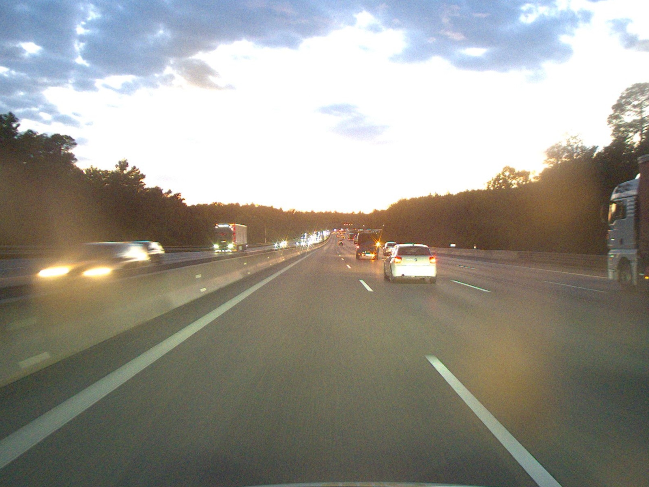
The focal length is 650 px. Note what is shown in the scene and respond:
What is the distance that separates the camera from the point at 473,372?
25.3 ft

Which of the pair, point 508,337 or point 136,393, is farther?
point 508,337

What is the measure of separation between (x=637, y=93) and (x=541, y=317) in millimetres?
74191

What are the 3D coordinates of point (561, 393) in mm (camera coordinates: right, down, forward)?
(2439, 1470, 6690)

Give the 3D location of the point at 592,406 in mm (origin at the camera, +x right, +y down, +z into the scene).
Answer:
(2515, 1460, 6114)

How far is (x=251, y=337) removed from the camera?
34.2 feet

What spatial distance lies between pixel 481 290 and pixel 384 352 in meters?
12.2

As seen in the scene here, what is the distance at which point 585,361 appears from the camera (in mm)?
8402

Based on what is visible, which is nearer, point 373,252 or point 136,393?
point 136,393

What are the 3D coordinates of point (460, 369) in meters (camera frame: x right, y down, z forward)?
(1.64, 1.45, 7.86)

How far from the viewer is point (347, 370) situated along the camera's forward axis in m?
7.83

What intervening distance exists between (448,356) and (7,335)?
17.6ft

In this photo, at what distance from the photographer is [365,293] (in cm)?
1934

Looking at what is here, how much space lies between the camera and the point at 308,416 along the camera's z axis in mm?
5816

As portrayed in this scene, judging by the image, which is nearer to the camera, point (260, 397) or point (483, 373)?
point (260, 397)

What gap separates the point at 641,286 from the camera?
19.9 meters

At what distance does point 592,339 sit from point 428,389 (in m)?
4.85

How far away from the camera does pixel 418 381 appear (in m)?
7.19

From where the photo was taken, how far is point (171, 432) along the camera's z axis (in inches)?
209

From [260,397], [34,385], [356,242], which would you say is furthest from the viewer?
[356,242]

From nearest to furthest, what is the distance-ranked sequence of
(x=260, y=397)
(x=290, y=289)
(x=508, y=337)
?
(x=260, y=397), (x=508, y=337), (x=290, y=289)

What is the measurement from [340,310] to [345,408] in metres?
8.50

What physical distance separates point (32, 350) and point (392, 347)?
4.77 meters
